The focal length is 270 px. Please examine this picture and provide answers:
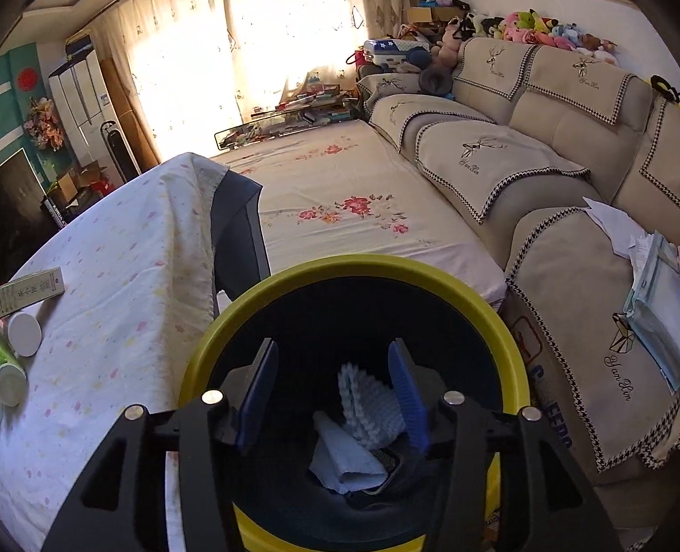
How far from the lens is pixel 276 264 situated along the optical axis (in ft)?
3.056

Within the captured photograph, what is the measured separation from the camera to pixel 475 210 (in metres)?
0.777

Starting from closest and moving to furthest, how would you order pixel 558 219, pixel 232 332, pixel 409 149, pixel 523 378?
1. pixel 523 378
2. pixel 232 332
3. pixel 558 219
4. pixel 409 149

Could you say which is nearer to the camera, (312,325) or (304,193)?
(312,325)

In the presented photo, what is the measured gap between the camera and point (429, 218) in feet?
3.248

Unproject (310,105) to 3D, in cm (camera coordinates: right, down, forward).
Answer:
(-24.2, -144.7, 198.4)

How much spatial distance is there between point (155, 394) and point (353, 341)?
183 millimetres

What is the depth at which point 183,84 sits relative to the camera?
1.763m

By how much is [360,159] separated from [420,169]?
1.284ft

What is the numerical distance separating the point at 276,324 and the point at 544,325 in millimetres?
638

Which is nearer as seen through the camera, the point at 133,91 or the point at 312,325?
the point at 312,325

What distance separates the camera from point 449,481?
4.6 cm

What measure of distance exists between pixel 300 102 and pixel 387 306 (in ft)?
7.847

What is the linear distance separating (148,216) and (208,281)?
0.327 ft

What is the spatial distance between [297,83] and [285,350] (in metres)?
2.644

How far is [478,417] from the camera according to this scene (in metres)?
0.064

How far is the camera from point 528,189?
61.5cm

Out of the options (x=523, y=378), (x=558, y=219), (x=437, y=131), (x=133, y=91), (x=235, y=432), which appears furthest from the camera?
(x=133, y=91)

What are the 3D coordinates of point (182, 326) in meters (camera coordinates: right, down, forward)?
(-0.131, 0.042, 0.199)

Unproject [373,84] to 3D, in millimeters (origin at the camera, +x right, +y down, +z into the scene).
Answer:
(242, -1338, 1556)

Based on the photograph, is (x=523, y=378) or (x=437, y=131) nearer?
(x=523, y=378)

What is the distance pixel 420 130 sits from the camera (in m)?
1.097

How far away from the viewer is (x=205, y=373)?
0.172m
